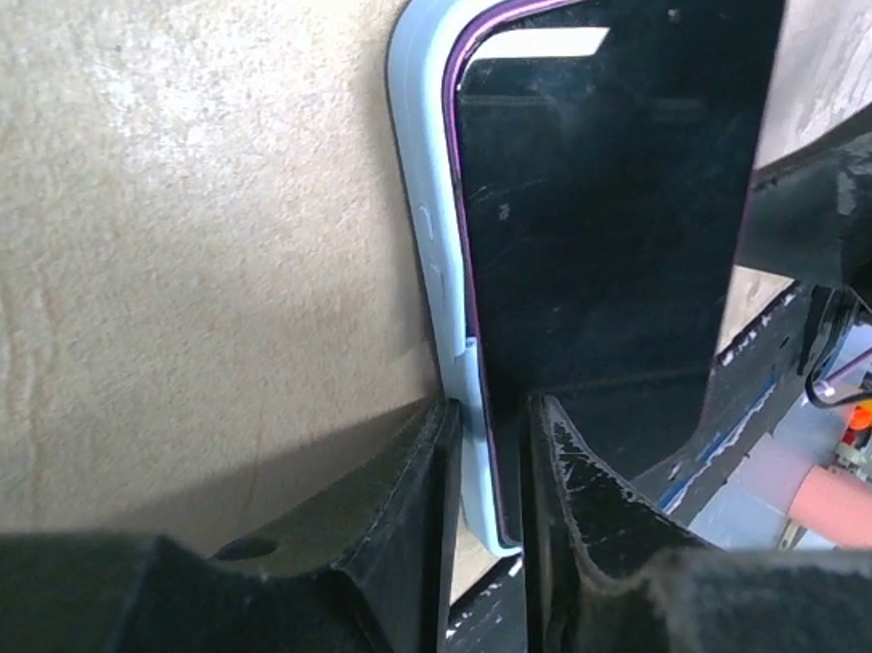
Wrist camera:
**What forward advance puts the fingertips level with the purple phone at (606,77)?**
16 millimeters.

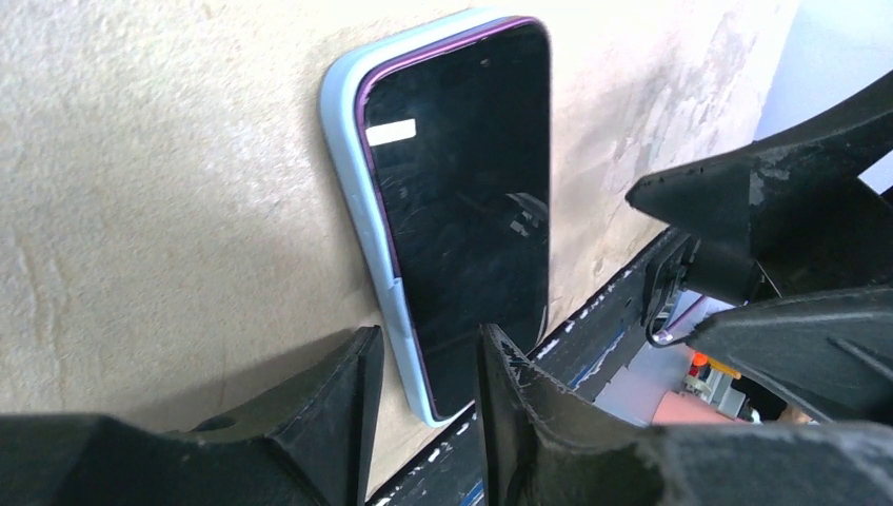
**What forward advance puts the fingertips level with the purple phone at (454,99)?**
37 millimeters.

